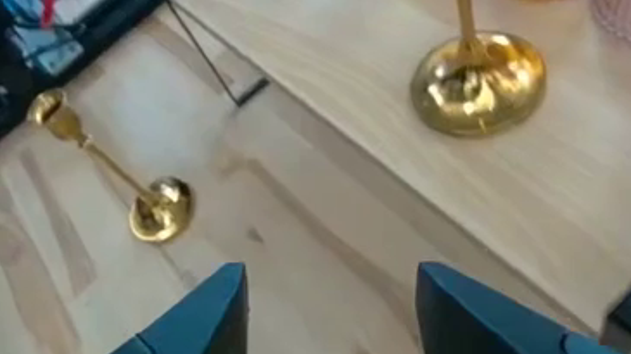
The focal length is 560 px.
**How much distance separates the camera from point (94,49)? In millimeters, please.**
690

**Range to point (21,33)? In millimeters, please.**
649

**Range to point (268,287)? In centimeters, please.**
44.2

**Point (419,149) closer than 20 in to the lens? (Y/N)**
Y.

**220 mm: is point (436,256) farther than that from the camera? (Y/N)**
Y.

